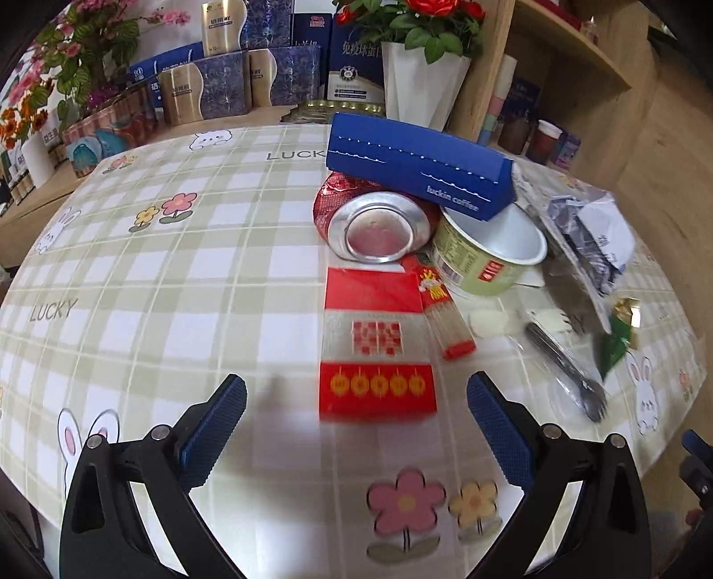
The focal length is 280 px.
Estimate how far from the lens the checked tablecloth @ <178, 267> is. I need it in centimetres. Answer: 18.4 cm.
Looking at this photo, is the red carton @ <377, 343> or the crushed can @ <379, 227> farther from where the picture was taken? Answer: The crushed can.
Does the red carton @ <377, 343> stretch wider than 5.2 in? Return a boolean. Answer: False
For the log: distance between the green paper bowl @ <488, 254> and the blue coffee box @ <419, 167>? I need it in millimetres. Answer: 66 mm.
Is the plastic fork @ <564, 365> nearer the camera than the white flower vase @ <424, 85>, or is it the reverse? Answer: The plastic fork.
